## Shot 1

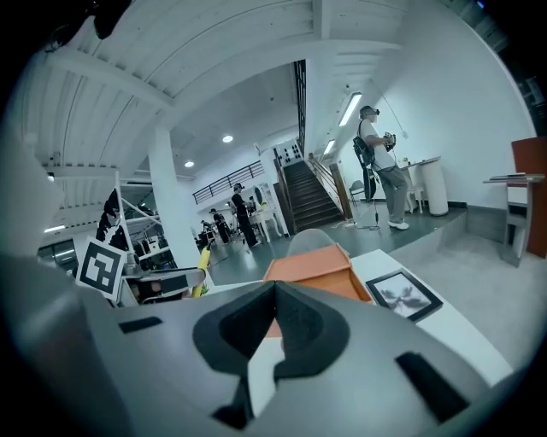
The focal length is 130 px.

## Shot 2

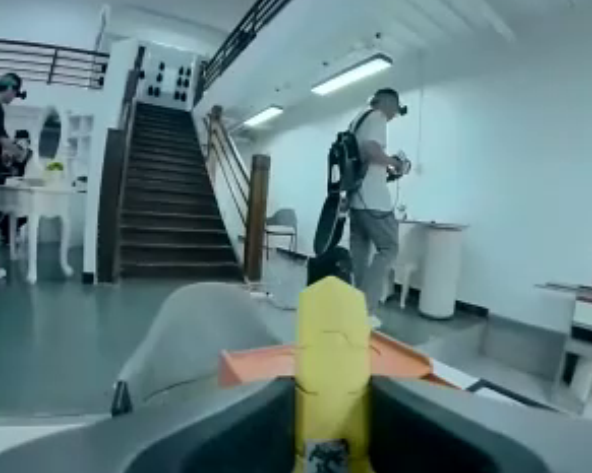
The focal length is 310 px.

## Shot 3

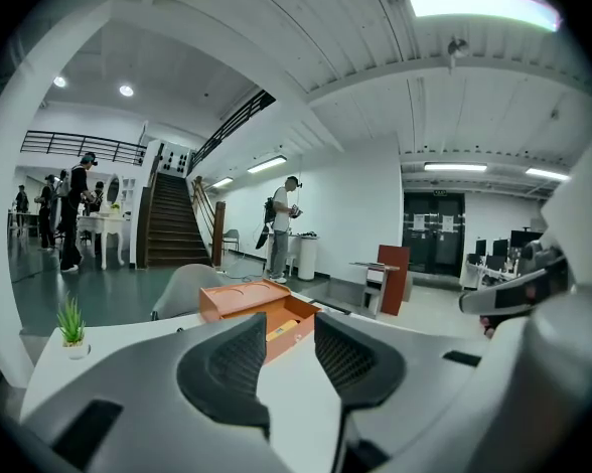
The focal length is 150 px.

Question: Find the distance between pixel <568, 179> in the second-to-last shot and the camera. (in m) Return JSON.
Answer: {"estimate_m": 1.70}

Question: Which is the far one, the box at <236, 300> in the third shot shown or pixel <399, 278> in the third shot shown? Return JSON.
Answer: {"estimate": "pixel <399, 278> in the third shot shown"}

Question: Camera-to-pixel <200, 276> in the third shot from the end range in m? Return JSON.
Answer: {"estimate_m": 0.18}

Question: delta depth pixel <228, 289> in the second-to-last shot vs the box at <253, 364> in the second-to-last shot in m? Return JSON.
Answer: {"estimate_m": 0.56}

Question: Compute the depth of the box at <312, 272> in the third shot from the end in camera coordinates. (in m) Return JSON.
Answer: {"estimate_m": 0.33}

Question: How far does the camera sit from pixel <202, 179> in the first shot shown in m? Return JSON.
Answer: {"estimate_m": 7.07}

